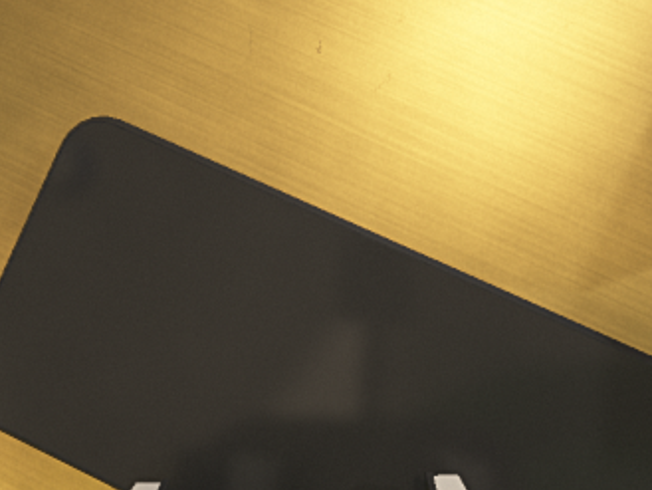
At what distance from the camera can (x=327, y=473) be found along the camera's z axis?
116mm

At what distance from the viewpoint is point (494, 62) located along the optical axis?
0.13m

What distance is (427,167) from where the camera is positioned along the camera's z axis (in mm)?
126

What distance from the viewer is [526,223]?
0.406ft

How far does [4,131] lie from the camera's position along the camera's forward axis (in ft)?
0.45

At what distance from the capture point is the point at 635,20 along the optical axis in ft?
0.41

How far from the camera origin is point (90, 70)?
135mm

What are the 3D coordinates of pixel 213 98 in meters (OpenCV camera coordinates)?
(-0.027, -0.035, 0.132)

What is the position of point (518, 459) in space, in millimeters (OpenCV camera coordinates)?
(40, 45, 113)

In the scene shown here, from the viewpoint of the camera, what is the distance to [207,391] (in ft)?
0.39

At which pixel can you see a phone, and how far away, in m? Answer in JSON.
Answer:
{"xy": [331, 391], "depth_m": 0.117}
